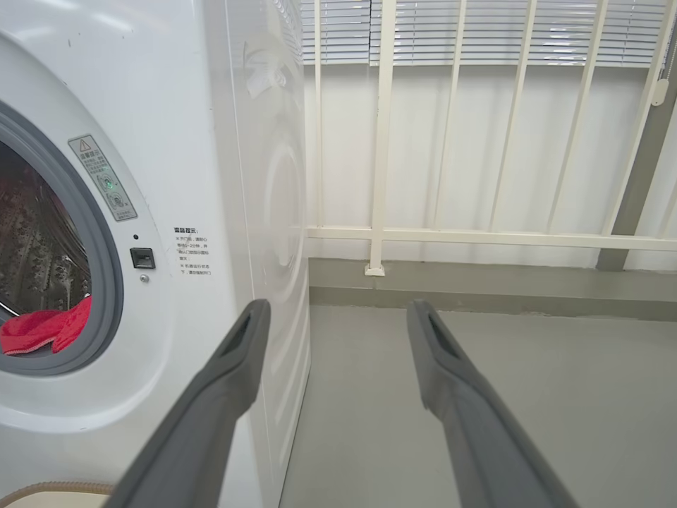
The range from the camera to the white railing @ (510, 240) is 1.25 meters.
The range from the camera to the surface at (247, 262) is 0.36 meters.
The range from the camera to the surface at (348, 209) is 1.35 meters.
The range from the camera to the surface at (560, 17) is 1.11 meters.
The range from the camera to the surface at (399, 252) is 1.46 meters.
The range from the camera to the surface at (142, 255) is 0.34 meters.
